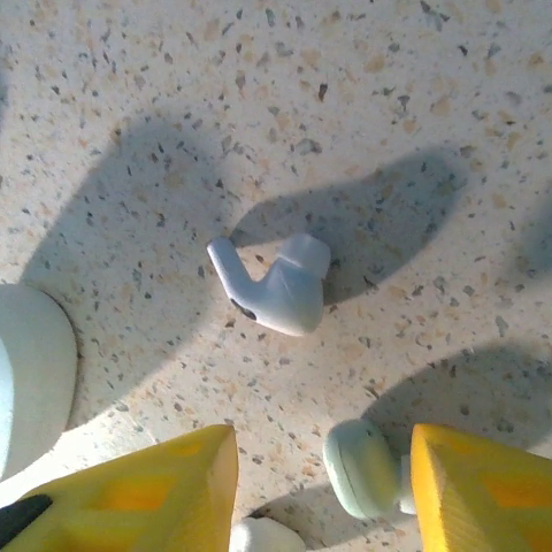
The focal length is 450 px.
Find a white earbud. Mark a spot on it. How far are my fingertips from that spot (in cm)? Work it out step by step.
Where the fingertips would meet: pixel (323, 447), depth ≈ 9.3 cm
White earbud: pixel (283, 301), depth ≈ 9.4 cm
Forward = object depth − fingertip depth = 9.4 − 9.3 = 0.1 cm
Right of the fingertips ≈ -0.8 cm
Down from the fingertips ≈ -3.0 cm
Total distance = √(forward² + right² + down²) = √(0.1² + (-0.8)² + (-3.0)²) = 3.1 cm
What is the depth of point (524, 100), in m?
0.085
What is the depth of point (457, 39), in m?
0.087
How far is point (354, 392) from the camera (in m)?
0.108
